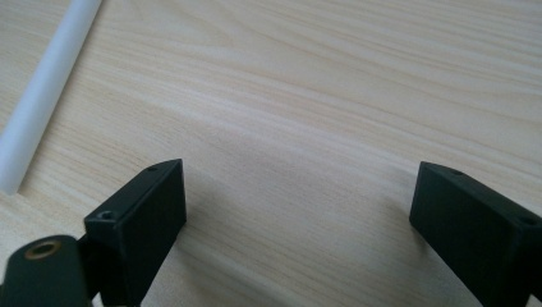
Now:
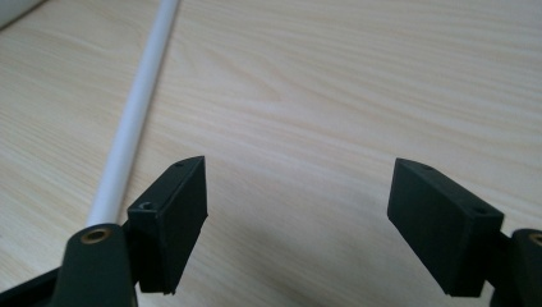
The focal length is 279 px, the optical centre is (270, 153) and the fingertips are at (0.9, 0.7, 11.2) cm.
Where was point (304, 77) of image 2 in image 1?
[263, 23]
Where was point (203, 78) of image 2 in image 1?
[148, 22]
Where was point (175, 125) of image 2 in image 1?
[111, 71]
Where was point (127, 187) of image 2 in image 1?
[44, 135]
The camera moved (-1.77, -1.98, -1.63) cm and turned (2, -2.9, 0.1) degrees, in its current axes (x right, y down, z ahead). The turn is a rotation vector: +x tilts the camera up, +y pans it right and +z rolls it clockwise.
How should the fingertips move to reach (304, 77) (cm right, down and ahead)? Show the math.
Same point in image 1: (263, 23)
Lens distortion: small
Without the rotation = (263, 23) rotated by (-2, 2.9, -0.1) degrees = (277, 35)
Shift in y = 35 − 77 = -42 px
Pixels from centre = 35 − 153 = -118 px
Depth = (focal length × move down − pixels from centre × move ahead) / shift = (279 × (-1.98) − (-118) × (-1.63)) / (-42) = (-552.42 − 192.34) / (-42) = -744.76 / (-42) = 17.7 cm
Right of the camera = (x − centre x) × depth / focal length = (304 − 270) × 17.7 / 279 = 2.2 cm
Down from the camera = (y − centre y) × depth / focal length = (77 − 153) × 17.7 / 279 = -4.8 cm
Offset = (right, down, depth) − fingertips = (2.2, -4.8, 17.7) − (0.9, 0.7, 11.2) = (1.3, -5.5, 6.5) cm
Between the fingers? no
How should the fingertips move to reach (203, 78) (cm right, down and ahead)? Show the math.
Same point in image 1: (148, 22)
Lens distortion: small
Without the rotation = (148, 22) rotated by (-2, 2.9, -0.1) degrees = (166, 36)
Shift in y = 36 − 78 = -42 px
Pixels from centre = 36 − 153 = -117 px
Depth = (focal length × move down − pixels from centre × move ahead) / shift = (279 × (-1.98) − (-117) × (-1.63)) / (-42) = (-552.42 − 190.71) / (-42) = -743.13 / (-42) = 17.7 cm
Right of the camera = (x − centre x) × depth / focal length = (203 − 270) × 17.7 / 279 = -4.3 cm
Down from the camera = (y − centre y) × depth / focal length = (78 − 153) × 17.7 / 279 = -4.8 cm
Offset = (right, down, depth) − fingertips = (-4.3, -4.8, 17.7) − (0.9, 0.7, 11.2) = (-5.2, -5.5, 6.5) cm
Between the fingers? no
